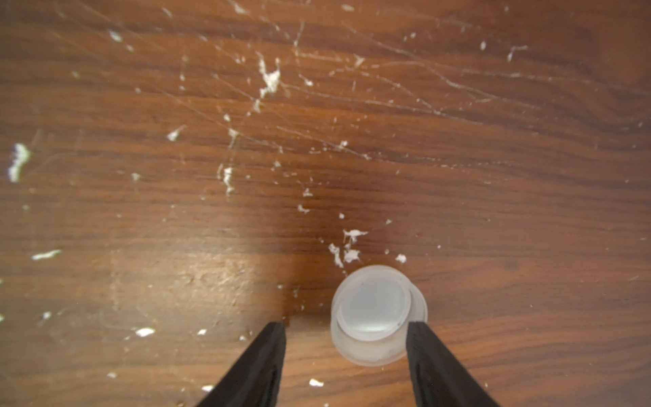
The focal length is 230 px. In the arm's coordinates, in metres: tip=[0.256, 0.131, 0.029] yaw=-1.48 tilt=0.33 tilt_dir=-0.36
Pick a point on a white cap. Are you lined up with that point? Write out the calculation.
White cap: pixel (378, 300)
Where the gripper would land: (334, 316)
Error right in the picture ≈ 0.021 m
Error up in the picture ≈ 0.006 m
Picture right, in the arm's axes = (cos(yaw), sin(yaw)) = (cos(-1.48), sin(-1.48)) = (0.091, -0.996)
Picture up, in the arm's axes = (-sin(yaw), cos(yaw)) = (0.996, 0.091)
Move = error right × picture right + error up × picture up = 0.021 × (0.091, -0.996) + 0.006 × (0.996, 0.091) = (0.008, -0.020) m
Target = tip + move = (0.256, 0.131) + (0.008, -0.020) = (0.264, 0.111) m
Length of the move = √(0.008² + (-0.020)²) = 0.022 m
Lined up (within 0.02 m)? 0.022 ≥ 0.02, so no
